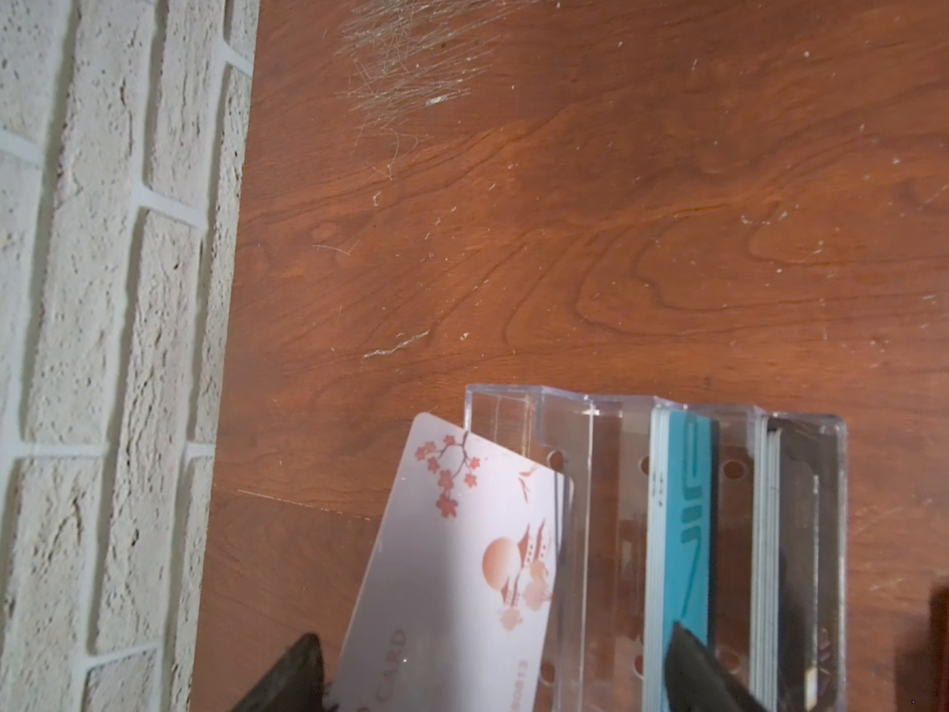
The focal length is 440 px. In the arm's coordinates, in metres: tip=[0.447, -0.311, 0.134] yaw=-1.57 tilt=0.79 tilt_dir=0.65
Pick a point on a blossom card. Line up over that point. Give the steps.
Blossom card: pixel (458, 588)
Going straight down, the gripper lands at: (550, 612)
Error right in the picture: about -0.015 m
Error up in the picture: about 0.009 m
Picture right, in the arm's axes = (cos(yaw), sin(yaw)) = (cos(-1.57), sin(-1.57)) = (0.001, -1.000)
Picture up, in the arm's axes = (-sin(yaw), cos(yaw)) = (1.000, 0.001)
Move = error right * picture right + error up * picture up = -0.015 * (0.001, -1.000) + 0.009 * (1.000, 0.001) = (0.009, 0.015) m
Goal = tip + move = (0.447, -0.311) + (0.009, 0.015) = (0.456, -0.296) m
Distance to move = sqrt(0.009^2 + 0.015^2) = 0.017 m
Lined up already (within 0.02 m)? 0.017 < 0.02, so yes
